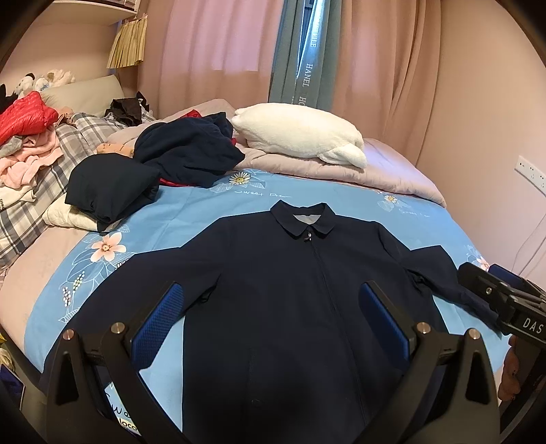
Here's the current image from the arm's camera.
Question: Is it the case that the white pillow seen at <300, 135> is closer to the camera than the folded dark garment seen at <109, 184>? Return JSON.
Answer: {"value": false}

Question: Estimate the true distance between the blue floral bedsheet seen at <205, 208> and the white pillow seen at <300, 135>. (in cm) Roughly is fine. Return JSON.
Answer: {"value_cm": 42}

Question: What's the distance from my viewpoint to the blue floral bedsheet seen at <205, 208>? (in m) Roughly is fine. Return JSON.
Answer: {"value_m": 0.53}

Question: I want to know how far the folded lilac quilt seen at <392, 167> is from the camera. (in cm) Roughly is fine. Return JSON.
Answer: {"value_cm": 83}

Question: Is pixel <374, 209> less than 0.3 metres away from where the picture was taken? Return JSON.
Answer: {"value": false}

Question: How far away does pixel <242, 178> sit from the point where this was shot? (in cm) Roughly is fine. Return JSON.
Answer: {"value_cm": 68}

